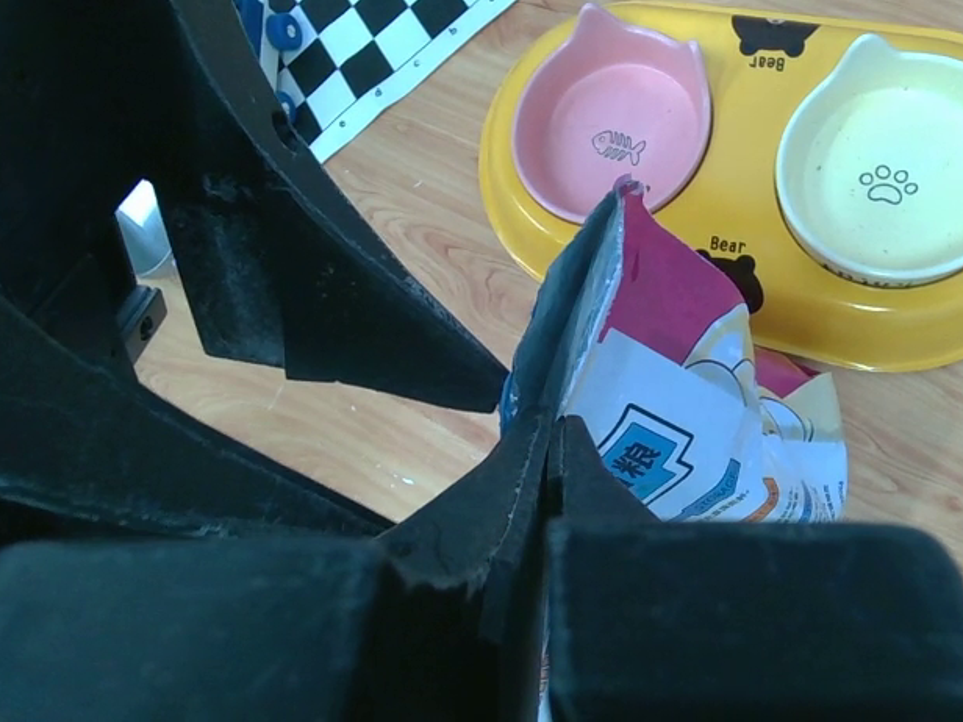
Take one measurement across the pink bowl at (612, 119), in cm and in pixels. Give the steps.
Real size ≈ 12.6 cm
Edges: (575, 221), (648, 29)
Size in pixels = √((648 - 575)² + (221 - 29)²) = 205 px
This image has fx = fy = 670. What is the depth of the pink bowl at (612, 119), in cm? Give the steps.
Depth = focal length · real size / size in pixels = 670 · 12.6 / 205 = 41.2 cm
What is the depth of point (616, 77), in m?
0.445
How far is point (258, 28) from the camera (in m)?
0.516
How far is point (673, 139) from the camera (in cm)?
42.8
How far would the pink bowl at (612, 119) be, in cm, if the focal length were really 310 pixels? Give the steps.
Depth = focal length · real size / size in pixels = 310 · 12.6 / 205 = 19.1 cm
